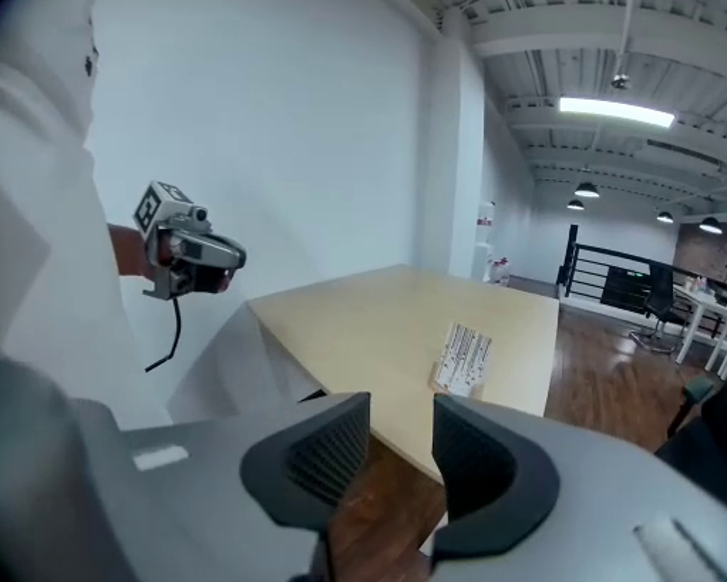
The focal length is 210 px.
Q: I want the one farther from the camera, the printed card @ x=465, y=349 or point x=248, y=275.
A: point x=248, y=275
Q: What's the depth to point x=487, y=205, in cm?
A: 183.6
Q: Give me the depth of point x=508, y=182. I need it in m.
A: 2.716
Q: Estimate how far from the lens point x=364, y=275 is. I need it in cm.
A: 122.5
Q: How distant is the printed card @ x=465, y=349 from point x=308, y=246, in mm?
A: 871
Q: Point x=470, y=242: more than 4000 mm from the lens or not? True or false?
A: False
